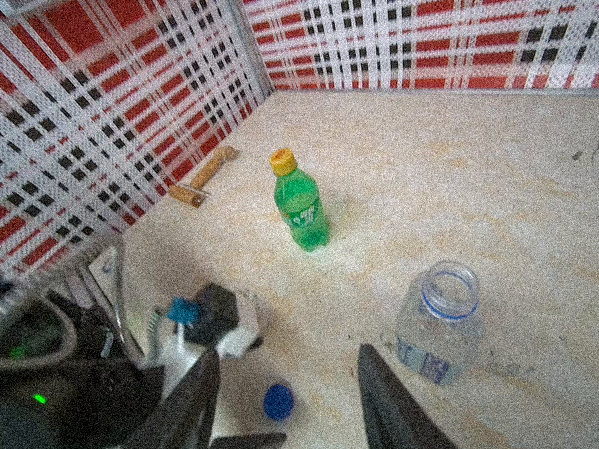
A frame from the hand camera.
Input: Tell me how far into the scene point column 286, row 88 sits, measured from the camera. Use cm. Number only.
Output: 85.8
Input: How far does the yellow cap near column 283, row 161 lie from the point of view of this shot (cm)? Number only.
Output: 29.7
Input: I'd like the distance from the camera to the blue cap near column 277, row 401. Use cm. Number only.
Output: 28.8
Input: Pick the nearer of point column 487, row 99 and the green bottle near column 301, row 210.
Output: green bottle near column 301, row 210
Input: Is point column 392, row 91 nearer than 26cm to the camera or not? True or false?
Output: False.
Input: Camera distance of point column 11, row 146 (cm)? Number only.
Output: 46.2
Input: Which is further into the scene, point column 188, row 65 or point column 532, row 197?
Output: point column 188, row 65
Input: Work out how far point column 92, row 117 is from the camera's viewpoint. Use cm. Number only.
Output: 54.3
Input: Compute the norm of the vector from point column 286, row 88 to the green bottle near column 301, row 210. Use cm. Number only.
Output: 67.7
